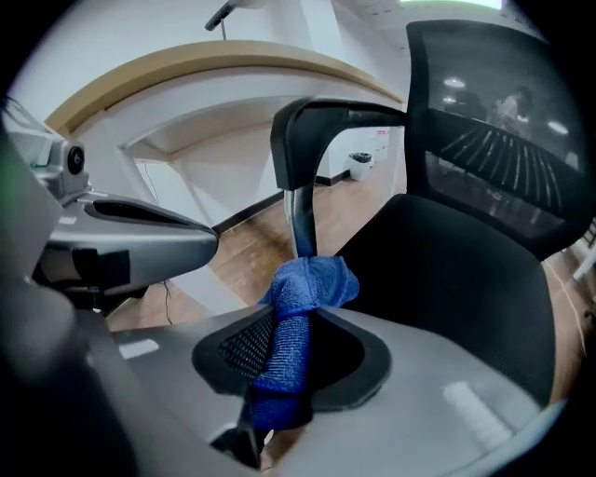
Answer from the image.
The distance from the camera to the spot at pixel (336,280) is 128 millimetres.
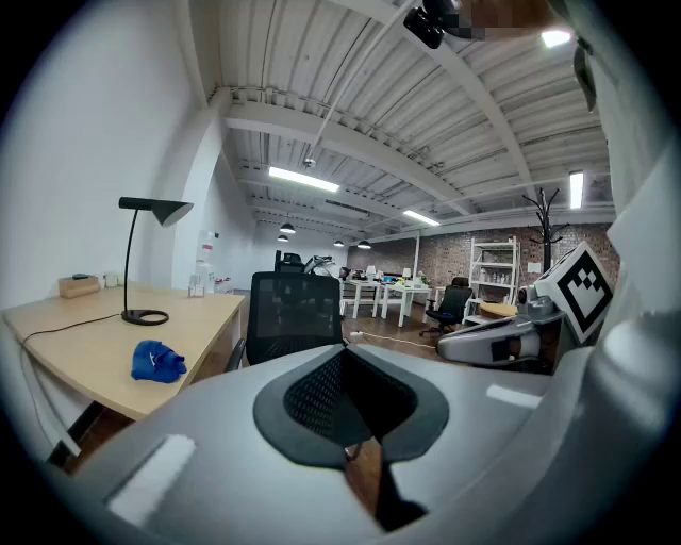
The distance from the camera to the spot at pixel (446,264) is 4287 millimetres.
